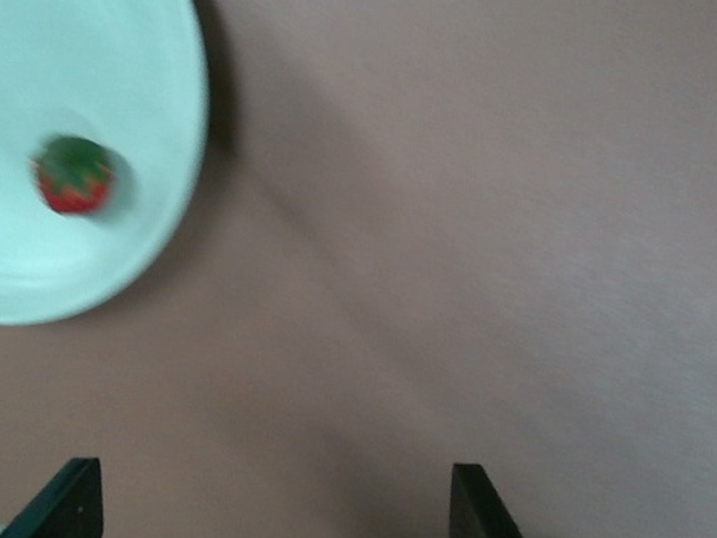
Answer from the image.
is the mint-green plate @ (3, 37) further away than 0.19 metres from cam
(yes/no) Yes
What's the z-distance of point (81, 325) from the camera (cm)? 27.5 centimetres
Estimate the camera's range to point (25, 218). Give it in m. 0.255 metres
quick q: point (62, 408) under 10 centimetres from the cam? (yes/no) No
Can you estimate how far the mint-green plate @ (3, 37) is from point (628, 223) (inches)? 10.6 inches
